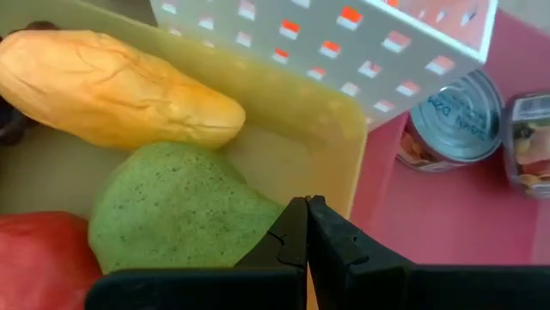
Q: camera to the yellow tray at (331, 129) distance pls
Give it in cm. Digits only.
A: 17.6
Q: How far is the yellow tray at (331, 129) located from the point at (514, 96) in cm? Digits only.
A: 14.4
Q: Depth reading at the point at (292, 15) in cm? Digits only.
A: 11.2
